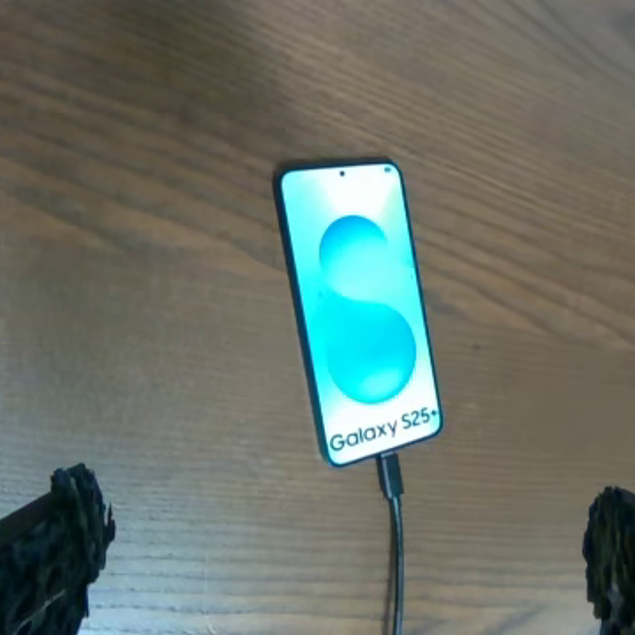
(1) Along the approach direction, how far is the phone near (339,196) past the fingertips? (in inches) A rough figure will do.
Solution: 9 inches
